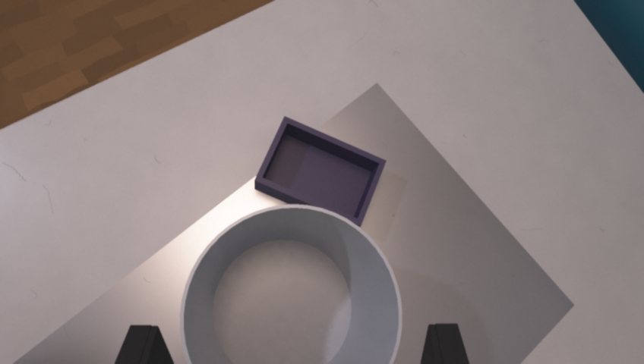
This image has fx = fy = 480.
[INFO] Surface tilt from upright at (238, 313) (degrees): 90°
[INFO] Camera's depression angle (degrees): 75°
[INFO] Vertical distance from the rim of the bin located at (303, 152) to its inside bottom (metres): 0.02 m
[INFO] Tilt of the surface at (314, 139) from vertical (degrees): 0°
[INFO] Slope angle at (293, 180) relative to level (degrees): 0°
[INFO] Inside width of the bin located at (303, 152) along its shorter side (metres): 0.04 m
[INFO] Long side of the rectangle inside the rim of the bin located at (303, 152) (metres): 0.06 m
